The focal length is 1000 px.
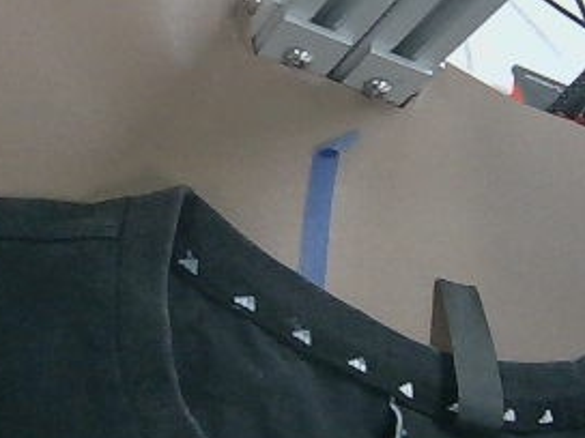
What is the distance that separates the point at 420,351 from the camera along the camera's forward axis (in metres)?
0.328

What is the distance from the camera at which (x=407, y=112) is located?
0.375 m

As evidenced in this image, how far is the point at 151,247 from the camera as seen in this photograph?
288 millimetres

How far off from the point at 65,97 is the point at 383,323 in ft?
0.412

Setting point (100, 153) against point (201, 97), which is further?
point (201, 97)

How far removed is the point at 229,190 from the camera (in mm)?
324

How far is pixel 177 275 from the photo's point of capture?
0.978 feet

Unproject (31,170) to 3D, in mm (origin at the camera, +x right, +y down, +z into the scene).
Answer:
(-77, -14, 294)

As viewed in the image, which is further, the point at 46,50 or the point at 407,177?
the point at 407,177

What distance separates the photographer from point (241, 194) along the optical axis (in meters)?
0.326

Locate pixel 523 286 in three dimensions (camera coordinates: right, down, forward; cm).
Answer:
(8.5, 2.5, 36.8)

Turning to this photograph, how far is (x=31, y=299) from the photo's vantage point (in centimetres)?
27.0

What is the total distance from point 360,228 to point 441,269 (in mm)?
34

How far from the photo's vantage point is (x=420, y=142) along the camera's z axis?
37.3 cm

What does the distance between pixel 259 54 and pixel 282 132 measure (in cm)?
3.0

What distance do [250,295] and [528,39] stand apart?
366 mm

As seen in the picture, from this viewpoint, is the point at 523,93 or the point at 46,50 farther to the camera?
the point at 523,93

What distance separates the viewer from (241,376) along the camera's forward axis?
29.3 centimetres

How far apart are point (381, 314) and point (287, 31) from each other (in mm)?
101

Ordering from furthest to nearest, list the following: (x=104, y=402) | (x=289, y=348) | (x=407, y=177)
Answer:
(x=407, y=177) → (x=289, y=348) → (x=104, y=402)

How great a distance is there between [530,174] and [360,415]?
139 millimetres

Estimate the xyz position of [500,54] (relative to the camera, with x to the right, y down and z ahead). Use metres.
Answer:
(0.122, -0.097, 0.590)

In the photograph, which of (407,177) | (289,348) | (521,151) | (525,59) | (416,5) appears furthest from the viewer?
(525,59)
